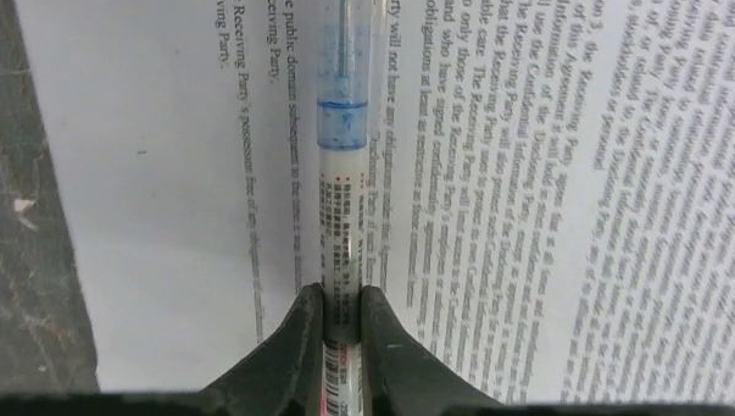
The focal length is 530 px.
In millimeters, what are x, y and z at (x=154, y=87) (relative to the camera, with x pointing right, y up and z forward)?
(-58, 32, 141)

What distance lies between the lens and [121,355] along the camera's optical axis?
174mm

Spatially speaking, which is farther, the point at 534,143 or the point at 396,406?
the point at 534,143

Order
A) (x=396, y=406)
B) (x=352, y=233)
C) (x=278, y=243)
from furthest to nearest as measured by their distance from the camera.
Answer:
(x=278, y=243) > (x=352, y=233) > (x=396, y=406)

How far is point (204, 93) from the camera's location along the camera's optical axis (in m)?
0.142

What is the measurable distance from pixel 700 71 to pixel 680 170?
2.5 cm

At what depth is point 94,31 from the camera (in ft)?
0.446

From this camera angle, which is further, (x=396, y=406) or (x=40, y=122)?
(x=40, y=122)

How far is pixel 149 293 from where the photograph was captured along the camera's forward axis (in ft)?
0.543

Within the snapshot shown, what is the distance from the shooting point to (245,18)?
5.26 inches

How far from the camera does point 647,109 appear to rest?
0.136 m

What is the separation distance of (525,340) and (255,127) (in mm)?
105

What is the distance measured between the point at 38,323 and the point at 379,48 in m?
0.165

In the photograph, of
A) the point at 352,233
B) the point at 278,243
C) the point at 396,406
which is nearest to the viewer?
the point at 396,406

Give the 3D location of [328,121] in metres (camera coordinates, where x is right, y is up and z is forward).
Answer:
(-0.009, 0.020, 0.121)

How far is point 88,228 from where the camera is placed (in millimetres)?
156

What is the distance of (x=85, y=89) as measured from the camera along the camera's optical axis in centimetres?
14.1

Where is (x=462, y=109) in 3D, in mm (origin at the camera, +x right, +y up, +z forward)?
(24, 25, 139)

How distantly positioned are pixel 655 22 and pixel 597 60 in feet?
0.047

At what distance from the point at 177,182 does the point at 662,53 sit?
132 millimetres

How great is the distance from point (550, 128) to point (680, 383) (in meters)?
0.096

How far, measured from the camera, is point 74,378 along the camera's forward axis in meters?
0.206

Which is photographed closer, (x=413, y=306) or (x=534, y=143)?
(x=534, y=143)
